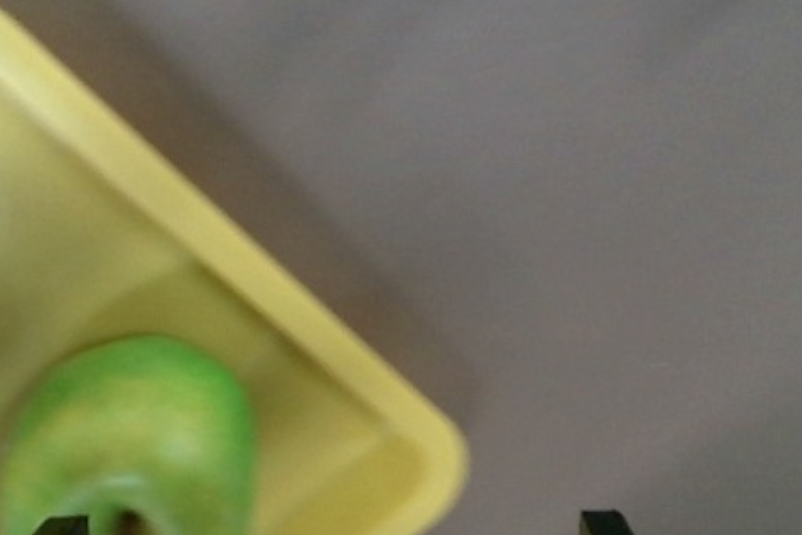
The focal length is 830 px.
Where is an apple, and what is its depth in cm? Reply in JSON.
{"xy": [133, 437], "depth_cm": 24.1}
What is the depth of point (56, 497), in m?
0.233
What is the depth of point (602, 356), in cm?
34.6
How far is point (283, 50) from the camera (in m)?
0.258
